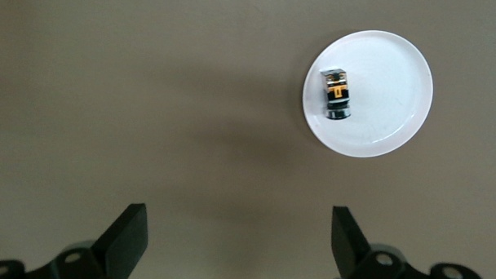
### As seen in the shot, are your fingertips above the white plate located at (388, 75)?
No.

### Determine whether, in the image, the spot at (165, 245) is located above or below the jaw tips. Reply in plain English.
In the image, the spot at (165, 245) is below the jaw tips.

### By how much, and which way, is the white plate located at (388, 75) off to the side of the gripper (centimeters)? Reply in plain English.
Lining my fingers up with the white plate located at (388, 75) takes a sideways move of 19.5 cm to the right.

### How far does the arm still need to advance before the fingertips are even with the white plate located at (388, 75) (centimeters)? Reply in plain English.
Projected onto the approach axis, the distance from the fingertips to the white plate located at (388, 75) comes to 29.9 cm.

